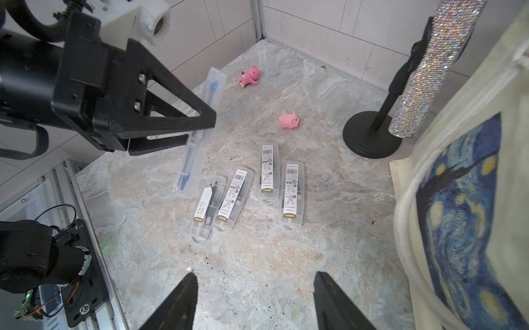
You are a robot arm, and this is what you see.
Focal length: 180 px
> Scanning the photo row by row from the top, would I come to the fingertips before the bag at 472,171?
No.
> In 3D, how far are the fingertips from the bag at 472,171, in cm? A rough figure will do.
About 23 cm.
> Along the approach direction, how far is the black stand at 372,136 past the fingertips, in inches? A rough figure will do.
13 in ahead.
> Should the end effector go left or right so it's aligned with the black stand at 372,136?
Going by the photo, right.
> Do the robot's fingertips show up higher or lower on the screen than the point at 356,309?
In the shot, the robot's fingertips appear higher than the point at 356,309.
